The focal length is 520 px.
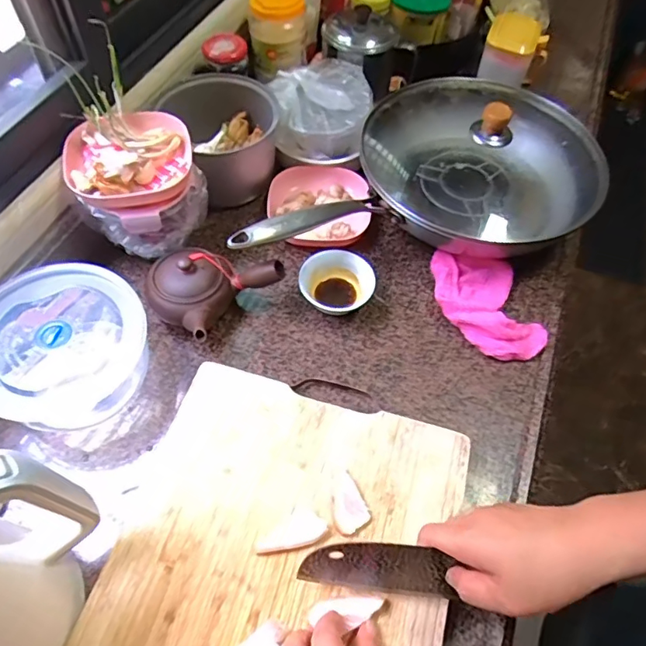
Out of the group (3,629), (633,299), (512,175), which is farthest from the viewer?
(633,299)

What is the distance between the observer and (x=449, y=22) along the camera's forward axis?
0.891 metres

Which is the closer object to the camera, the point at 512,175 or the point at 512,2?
the point at 512,175

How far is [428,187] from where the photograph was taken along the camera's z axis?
75.1 centimetres

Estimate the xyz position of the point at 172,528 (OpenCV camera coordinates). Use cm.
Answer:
(-14.4, 19.7, 49.4)

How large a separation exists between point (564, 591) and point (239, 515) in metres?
0.292

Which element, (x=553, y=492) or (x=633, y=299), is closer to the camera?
(x=553, y=492)

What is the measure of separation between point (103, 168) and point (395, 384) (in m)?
0.415

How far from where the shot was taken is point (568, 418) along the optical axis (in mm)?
1449

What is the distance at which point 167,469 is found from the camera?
21.35 inches

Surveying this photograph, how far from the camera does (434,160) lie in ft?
2.633

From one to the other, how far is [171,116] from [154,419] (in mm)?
369

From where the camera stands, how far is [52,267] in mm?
562

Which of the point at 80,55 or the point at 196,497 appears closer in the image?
the point at 196,497

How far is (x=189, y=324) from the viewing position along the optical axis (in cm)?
60.0

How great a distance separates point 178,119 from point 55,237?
206 mm

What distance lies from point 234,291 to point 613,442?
4.178 ft

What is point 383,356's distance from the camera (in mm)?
630

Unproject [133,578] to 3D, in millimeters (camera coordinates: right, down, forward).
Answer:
(-173, 233, 469)

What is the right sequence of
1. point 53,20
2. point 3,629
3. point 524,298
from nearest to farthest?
point 3,629, point 53,20, point 524,298

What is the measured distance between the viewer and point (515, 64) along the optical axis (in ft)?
2.974

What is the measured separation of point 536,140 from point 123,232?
2.010ft

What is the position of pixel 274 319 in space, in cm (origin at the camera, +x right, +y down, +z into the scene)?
(-6.2, -0.4, 65.3)
